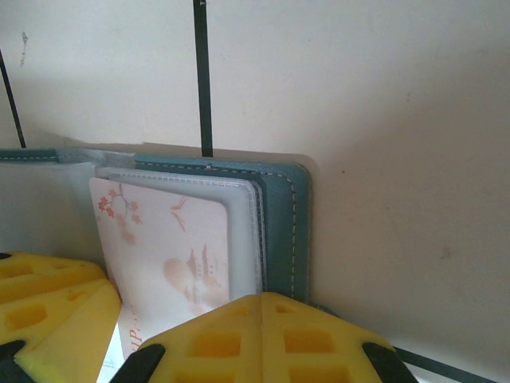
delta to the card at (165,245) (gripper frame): left 3.2 cm / up 1.1 cm / forward 1.7 cm
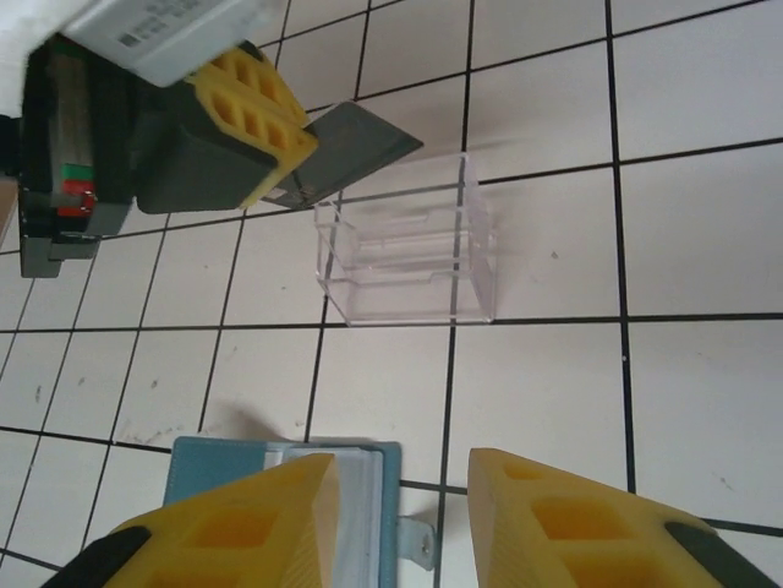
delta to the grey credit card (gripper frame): left 1.7 cm / up 3.7 cm / forward 16.5 cm
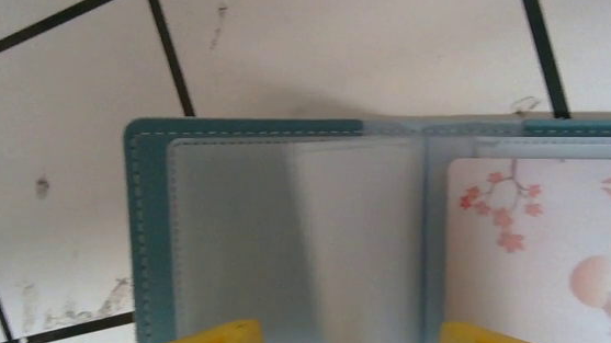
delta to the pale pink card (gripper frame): right 5.3 cm / up 1.3 cm / forward 1.6 cm
